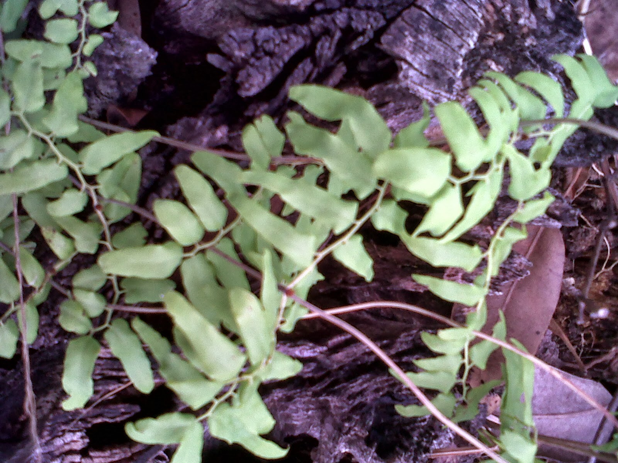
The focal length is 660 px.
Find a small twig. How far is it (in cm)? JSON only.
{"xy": [567, 344], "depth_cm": 24.0}
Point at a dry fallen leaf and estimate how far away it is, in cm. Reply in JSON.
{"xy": [528, 296], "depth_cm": 22.0}
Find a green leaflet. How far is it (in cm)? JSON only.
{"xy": [307, 199], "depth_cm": 14.6}
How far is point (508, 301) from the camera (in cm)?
21.9
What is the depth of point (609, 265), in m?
0.246
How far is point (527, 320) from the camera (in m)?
0.219
